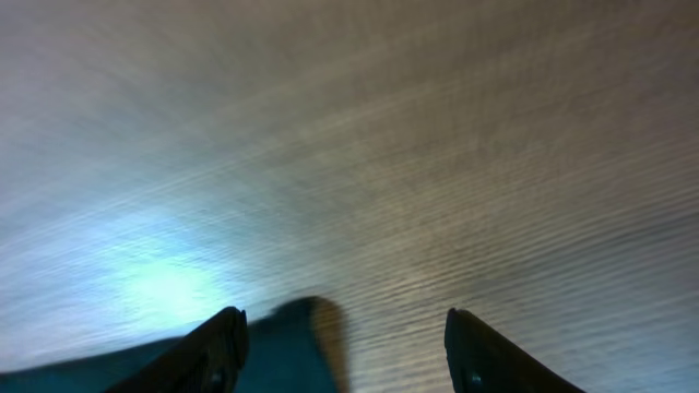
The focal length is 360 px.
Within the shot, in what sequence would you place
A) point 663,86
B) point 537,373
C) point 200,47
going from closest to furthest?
point 537,373, point 663,86, point 200,47

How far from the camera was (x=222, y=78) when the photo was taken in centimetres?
17.8

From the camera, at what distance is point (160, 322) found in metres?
0.177

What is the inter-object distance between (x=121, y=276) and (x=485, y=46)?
0.209 meters

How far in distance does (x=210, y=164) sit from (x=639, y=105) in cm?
18.5

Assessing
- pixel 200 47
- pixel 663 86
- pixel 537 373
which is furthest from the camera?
pixel 200 47

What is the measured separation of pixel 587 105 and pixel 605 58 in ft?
0.064

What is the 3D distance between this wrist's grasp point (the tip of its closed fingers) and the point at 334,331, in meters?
0.066

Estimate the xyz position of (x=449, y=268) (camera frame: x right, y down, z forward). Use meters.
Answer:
(0.042, 0.030, 0.146)

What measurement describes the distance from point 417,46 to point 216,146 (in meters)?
0.106

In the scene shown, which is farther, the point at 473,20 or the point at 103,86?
the point at 103,86

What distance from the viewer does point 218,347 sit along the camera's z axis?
0.079 metres

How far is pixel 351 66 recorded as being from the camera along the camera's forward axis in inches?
6.37

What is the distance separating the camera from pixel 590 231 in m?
0.134

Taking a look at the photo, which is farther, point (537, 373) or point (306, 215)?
point (306, 215)

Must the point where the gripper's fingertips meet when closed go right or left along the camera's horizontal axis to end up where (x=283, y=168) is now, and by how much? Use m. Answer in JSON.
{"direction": "left", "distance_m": 0.029}

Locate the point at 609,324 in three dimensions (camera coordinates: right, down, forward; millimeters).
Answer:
(98, 48, 131)

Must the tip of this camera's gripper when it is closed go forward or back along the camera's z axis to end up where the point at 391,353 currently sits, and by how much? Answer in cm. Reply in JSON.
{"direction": "forward", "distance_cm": 5.4}

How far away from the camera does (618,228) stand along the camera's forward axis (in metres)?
0.132

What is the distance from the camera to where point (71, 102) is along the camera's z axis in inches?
7.91

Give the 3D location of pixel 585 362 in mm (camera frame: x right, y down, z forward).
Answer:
(90, 63, 132)

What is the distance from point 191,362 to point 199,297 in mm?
118

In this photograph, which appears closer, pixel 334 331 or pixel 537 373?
pixel 537 373

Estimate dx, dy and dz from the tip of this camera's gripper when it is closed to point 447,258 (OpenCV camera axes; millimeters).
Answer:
(42, -9, 51)

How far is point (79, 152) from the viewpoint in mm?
197

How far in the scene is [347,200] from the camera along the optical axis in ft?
0.518

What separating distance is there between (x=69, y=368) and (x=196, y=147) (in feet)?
0.456
